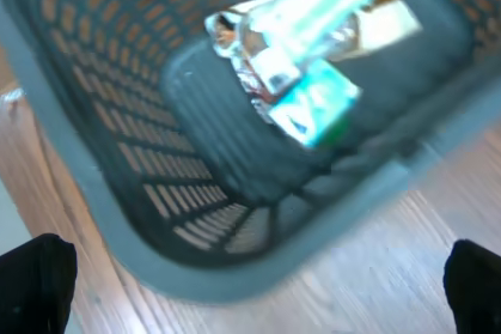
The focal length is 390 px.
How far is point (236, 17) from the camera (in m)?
0.48
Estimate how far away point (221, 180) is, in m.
0.46
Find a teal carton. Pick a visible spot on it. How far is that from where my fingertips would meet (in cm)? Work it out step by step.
Where the fingertips would meet: at (252, 257), depth ≈ 9.5 cm
Teal carton: at (309, 111), depth ≈ 35.7 cm
Ahead = object depth - fingertip depth = 35.7 - 9.5 = 26.2 cm
Right of the fingertips ≈ 4.9 cm
Down from the fingertips ≈ -4.1 cm
Straight-line distance = sqrt(ahead^2 + right^2 + down^2) = sqrt(26.2^2 + 4.9^2 + (-4.1)^2) = 27.0 cm
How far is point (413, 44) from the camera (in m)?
0.48
